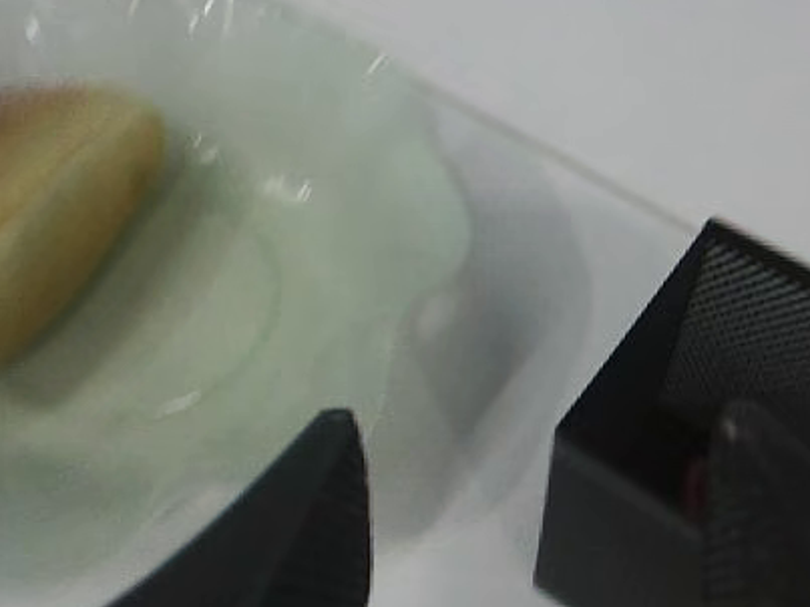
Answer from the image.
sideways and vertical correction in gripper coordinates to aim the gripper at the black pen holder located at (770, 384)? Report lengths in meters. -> It's 0.07 meters to the right and 0.08 meters down in the gripper's frame.
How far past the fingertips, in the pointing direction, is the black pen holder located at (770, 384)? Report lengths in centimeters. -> 12 centimeters or so.
